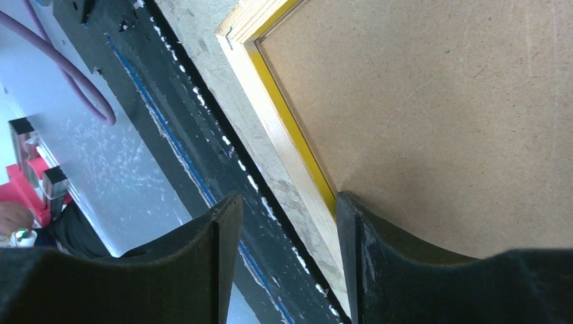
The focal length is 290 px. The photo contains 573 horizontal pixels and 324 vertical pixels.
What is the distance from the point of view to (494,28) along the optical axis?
0.087 m

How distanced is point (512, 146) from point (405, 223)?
0.181ft

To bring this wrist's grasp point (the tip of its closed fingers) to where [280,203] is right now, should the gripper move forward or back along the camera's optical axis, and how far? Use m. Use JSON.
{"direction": "forward", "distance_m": 0.055}

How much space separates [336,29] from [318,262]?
0.151 metres

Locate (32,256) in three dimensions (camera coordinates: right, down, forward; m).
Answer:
(-0.030, 0.010, 0.034)

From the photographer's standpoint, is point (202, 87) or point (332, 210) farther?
point (202, 87)

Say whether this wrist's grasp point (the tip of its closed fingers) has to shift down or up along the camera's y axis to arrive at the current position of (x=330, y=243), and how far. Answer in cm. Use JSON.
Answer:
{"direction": "down", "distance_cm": 3.0}

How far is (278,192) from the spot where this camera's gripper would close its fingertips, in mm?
51

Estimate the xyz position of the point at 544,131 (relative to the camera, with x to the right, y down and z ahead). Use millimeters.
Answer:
(79, -11, 90)

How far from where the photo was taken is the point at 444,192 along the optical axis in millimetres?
117

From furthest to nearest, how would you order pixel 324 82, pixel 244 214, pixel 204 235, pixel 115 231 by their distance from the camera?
1. pixel 115 231
2. pixel 244 214
3. pixel 324 82
4. pixel 204 235

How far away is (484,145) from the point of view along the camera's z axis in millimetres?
102

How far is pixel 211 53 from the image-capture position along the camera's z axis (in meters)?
0.181

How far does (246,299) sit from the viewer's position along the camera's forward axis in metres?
0.293

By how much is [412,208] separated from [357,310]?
55 mm

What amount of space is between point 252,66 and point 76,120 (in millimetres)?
351

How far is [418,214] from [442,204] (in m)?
0.012

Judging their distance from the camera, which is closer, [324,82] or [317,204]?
[324,82]

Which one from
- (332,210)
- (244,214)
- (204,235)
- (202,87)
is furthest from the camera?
(244,214)

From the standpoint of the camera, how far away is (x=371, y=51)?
111mm

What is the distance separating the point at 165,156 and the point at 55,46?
0.192 meters

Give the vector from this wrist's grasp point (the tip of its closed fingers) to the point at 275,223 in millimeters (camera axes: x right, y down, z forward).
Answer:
(-10, 25, 63)

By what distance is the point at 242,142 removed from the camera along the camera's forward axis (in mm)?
203

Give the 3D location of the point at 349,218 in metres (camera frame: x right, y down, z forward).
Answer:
(0.022, 0.019, 0.111)

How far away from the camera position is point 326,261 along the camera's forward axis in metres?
0.200

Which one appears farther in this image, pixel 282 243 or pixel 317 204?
pixel 282 243

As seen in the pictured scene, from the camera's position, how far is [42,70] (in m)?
0.379
